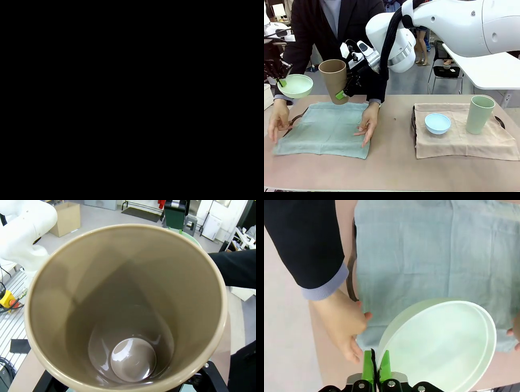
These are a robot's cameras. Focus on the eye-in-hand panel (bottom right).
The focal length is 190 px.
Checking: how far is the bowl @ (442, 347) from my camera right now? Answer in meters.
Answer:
0.168 m.
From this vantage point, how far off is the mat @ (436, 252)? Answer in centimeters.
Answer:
About 39.2 cm.
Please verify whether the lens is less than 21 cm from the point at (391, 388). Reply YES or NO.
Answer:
YES.
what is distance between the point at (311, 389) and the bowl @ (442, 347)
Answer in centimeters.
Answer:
Somewhere around 163.2 cm.
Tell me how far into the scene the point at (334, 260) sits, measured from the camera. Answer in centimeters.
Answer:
That's 22.7 cm.
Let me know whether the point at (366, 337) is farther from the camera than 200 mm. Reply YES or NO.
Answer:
YES.
